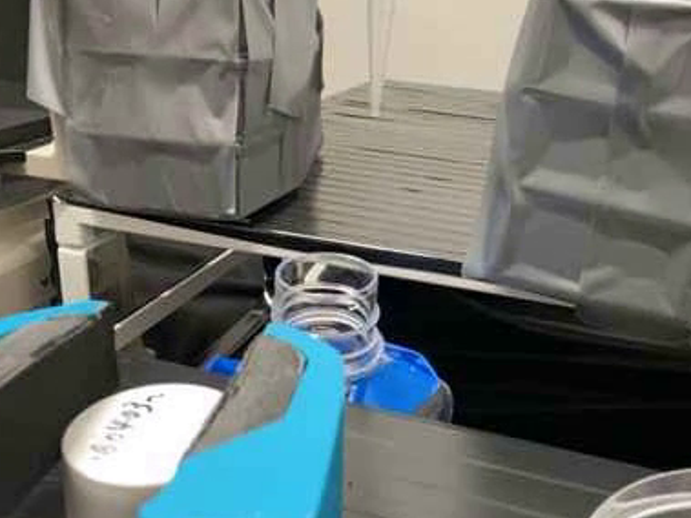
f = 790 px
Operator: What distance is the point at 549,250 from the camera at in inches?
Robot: 11.8
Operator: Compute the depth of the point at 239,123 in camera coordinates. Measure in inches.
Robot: 13.9
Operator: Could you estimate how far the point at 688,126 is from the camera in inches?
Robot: 10.5
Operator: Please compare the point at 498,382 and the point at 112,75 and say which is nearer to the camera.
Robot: point at 112,75
